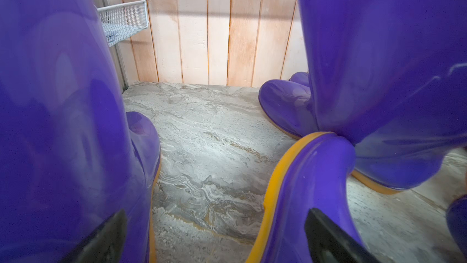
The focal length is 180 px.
(1) What is the lateral distance, with direction, from the gripper tips to the purple rubber boot seen at column 369, row 13?
Solution: Best guess: 9.7 centimetres right.
